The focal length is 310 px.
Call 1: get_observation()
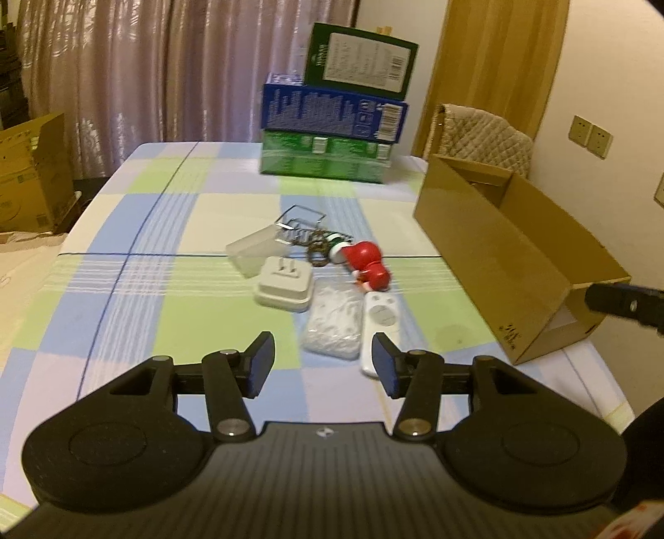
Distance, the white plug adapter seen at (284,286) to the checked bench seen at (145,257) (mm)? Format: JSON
{"value_mm": 203}
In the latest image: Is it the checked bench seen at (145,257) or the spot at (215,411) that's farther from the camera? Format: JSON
{"value": "checked bench seen at (145,257)"}
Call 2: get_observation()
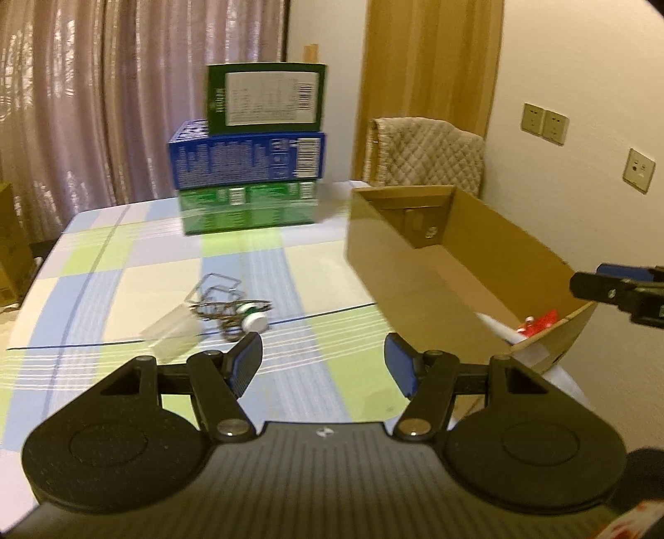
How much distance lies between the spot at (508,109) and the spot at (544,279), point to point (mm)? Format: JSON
{"value_mm": 736}
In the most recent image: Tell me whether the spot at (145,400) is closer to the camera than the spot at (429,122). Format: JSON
{"value": true}
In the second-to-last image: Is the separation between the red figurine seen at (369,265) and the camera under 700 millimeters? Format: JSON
{"value": true}
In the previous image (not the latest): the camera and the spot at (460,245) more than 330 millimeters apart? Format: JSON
{"value": true}
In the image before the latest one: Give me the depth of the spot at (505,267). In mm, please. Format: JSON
{"value_mm": 334}
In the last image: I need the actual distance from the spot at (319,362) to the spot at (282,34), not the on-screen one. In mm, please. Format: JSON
{"value_mm": 1453}
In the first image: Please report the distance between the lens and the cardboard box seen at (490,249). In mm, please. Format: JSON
{"value_mm": 362}
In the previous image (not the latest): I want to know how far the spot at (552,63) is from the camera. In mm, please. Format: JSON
{"value_mm": 687}
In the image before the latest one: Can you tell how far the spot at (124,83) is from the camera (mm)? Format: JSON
{"value_mm": 1112}
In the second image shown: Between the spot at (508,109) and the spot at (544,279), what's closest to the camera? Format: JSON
{"value": "spot at (544,279)"}
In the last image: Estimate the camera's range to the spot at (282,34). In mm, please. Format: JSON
{"value_mm": 1156}
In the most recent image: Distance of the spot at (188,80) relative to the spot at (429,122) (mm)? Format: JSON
{"value_mm": 1098}
